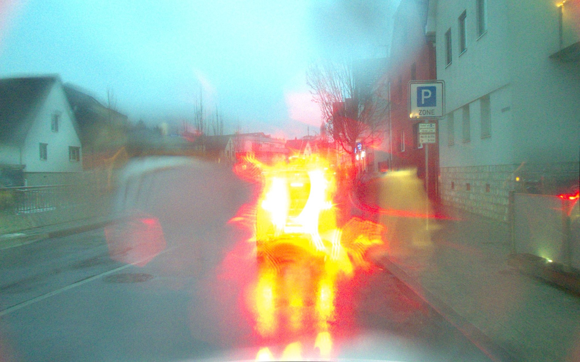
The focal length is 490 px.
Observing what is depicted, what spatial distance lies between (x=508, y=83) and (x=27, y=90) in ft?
131

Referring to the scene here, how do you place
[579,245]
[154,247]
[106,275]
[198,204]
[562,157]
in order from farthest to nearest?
1. [198,204]
2. [562,157]
3. [154,247]
4. [106,275]
5. [579,245]

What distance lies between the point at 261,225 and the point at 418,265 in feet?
10.6

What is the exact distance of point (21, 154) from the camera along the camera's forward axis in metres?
37.5

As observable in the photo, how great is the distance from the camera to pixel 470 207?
16155 mm

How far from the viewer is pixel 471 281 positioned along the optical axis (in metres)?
6.69

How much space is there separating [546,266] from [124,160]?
61145 mm

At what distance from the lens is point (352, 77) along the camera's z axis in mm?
20088

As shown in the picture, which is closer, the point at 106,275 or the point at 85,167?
the point at 106,275

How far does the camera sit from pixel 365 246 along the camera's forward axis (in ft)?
34.3

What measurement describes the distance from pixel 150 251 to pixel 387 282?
5164 mm

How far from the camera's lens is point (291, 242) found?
9.53 meters

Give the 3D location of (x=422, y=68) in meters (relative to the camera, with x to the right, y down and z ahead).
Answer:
(5.81, -4.77, 22.24)

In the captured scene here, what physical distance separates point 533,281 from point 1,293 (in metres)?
7.11

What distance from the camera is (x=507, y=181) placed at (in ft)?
42.1

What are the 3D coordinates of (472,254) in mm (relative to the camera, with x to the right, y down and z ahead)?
(3161, 1303, 8685)

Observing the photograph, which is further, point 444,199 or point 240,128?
point 240,128

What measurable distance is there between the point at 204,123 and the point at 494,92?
25.2m

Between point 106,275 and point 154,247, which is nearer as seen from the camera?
point 106,275

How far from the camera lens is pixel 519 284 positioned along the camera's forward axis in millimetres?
6436

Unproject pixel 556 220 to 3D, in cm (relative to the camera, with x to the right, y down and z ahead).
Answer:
(335, 51, 623)

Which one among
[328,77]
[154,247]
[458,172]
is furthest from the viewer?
[328,77]

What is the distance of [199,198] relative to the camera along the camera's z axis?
27.3 m
